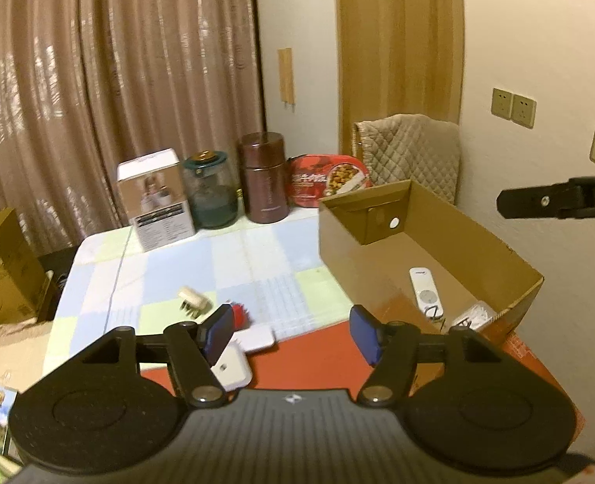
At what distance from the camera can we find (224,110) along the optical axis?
1.352m

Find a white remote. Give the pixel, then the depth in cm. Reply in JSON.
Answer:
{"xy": [425, 292], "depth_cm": 45.5}

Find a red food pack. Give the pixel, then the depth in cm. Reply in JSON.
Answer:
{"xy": [328, 178], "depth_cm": 68.8}

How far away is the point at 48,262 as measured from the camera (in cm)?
124.7

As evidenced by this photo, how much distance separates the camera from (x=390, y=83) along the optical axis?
2.340ft

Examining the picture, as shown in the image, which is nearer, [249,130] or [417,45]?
[417,45]

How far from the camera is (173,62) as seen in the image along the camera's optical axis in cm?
111.6

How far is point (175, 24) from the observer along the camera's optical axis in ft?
3.320

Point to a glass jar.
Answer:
(210,194)

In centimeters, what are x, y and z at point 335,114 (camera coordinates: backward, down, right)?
(-75.0, -35.3, 10.6)

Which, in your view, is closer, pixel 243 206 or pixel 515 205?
pixel 515 205

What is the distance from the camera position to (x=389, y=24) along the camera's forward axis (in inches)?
23.91

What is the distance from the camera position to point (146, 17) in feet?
3.073

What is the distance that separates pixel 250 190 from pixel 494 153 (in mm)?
803

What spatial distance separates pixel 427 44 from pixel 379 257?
0.685 m

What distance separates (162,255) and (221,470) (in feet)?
2.032

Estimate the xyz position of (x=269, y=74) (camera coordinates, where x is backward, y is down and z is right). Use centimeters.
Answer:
(-118.1, -77.2, -12.6)

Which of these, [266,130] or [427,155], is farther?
[266,130]

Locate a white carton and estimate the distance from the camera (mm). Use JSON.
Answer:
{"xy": [155, 199], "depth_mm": 554}

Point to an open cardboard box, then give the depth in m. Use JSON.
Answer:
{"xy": [457, 241], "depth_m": 0.469}

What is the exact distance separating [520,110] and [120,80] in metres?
1.616

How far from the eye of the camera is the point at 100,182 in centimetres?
127.1

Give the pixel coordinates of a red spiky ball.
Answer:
(240, 315)
